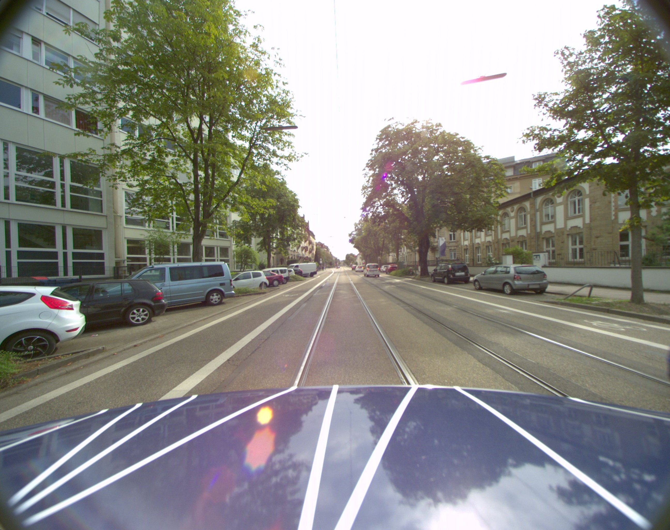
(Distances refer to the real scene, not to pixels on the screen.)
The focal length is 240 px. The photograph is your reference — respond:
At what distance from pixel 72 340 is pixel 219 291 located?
585cm

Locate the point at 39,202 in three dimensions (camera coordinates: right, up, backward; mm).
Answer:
(-15244, 3343, -12079)

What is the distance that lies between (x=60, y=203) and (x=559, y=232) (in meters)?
34.9

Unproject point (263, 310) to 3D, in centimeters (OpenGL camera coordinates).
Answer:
(-290, -172, -938)

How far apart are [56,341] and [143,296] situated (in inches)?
108

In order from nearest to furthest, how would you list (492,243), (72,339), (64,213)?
(72,339), (64,213), (492,243)

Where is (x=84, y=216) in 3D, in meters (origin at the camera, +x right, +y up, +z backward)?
(-14.22, 2.85, -13.29)

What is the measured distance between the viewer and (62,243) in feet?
41.3

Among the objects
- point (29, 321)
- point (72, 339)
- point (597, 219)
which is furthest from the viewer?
point (597, 219)

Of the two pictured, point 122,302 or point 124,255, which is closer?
point 122,302

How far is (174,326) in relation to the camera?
733cm

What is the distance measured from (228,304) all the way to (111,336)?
4.99 metres

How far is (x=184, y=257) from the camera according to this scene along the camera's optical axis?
2185 centimetres

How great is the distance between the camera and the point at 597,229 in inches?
678

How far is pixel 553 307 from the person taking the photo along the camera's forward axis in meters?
8.69

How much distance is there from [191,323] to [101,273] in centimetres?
1138

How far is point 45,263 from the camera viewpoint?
12.1 meters

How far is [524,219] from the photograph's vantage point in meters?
24.4

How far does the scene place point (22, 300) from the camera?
438 centimetres

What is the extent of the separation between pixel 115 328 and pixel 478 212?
23.7 meters

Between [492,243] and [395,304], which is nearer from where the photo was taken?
[395,304]

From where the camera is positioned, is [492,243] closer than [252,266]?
Yes

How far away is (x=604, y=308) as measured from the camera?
739 centimetres
